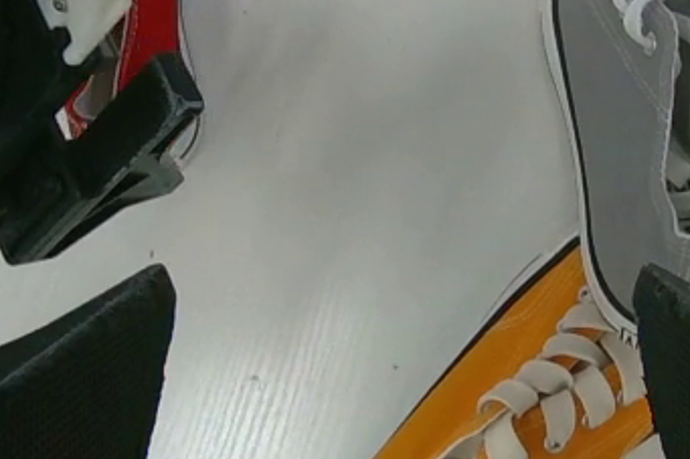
(1) Considering only horizontal position, should the grey shoe located at (648,55) be moved right or left to be centred in the frame?
(a) right (b) left
Solution: b
(2) If the robot picked up the orange shoe located at (537,409), which horizontal direction would it need to carry it to reach the grey shoe located at (648,55)?
(a) left (b) right
Solution: b
(3) In this photo, which way must the grey shoe located at (648,55) travel vertically to reach the orange shoe located at (537,409): up or down?
(a) down (b) up
Solution: a
